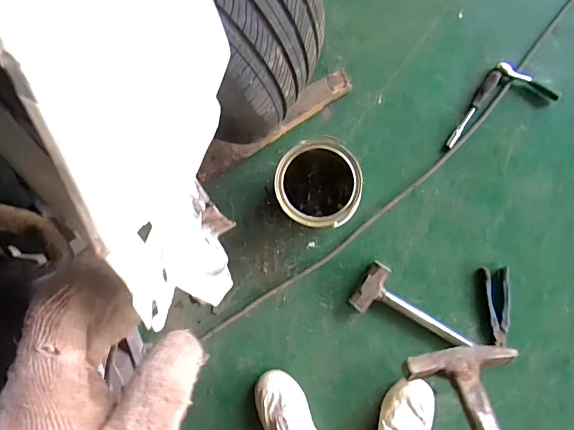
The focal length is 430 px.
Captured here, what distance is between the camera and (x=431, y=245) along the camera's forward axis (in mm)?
924

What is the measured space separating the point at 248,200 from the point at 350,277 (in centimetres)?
28.2

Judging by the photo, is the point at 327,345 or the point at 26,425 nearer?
the point at 26,425

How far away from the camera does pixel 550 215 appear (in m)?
0.896

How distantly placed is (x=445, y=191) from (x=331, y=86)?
33.3cm

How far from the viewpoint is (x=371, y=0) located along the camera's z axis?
0.921 meters

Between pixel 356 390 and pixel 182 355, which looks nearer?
pixel 182 355

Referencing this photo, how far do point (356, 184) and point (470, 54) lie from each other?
41.2 cm

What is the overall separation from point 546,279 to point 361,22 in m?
0.692

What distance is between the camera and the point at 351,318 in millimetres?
943

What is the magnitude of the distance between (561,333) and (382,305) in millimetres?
376

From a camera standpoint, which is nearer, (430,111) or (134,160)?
(134,160)

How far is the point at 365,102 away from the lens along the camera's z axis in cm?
92.8

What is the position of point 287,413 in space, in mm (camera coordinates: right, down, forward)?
(0, 411, 882)

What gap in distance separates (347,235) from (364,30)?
0.452 m

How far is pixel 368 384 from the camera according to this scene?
3.052 feet

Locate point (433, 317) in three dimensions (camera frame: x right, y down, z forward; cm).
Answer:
(31.9, 22.4, 92.6)

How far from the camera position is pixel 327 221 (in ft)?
2.619

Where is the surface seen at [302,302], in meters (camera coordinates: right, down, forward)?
(0.034, 0.194, 0.946)

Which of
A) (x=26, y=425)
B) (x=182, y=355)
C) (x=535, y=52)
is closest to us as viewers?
(x=26, y=425)

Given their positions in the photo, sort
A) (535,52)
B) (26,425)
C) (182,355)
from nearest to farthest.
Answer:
1. (26,425)
2. (182,355)
3. (535,52)

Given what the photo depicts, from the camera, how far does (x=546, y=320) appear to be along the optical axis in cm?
91.1

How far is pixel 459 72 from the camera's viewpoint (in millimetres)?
916
